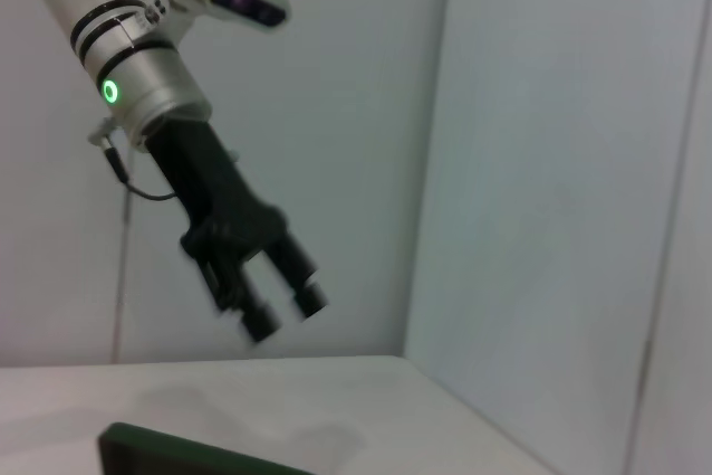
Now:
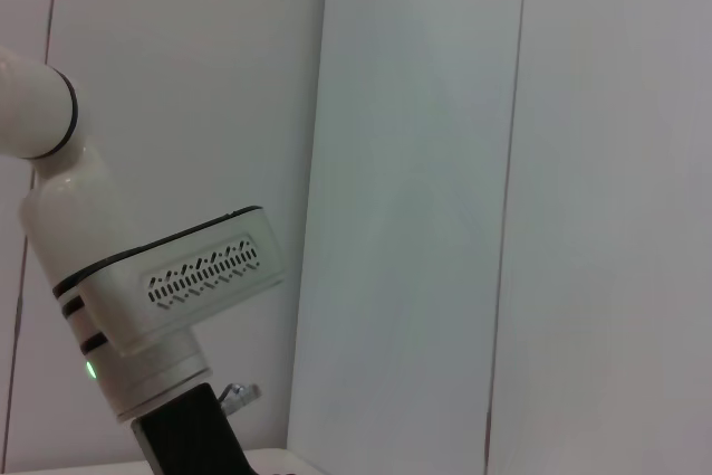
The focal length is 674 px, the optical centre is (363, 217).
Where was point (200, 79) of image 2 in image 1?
out of view
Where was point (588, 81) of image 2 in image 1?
out of view
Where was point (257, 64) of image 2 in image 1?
out of view
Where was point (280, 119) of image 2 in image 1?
out of view
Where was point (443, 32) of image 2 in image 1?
out of view
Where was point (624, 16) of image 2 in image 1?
out of view
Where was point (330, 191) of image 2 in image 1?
[465, 73]
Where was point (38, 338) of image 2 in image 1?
[151, 230]
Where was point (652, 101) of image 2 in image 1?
out of view
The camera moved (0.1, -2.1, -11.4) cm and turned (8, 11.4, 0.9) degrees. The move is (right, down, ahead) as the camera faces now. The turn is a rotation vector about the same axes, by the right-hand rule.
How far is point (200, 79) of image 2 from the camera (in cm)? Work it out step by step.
Same point in image 1: out of view, so can't triangulate
Depth by eye ≈ 88.2 cm
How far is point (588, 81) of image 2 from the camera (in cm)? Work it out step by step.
Same point in image 1: out of view, so can't triangulate
Depth by eye ≈ 57.2 cm
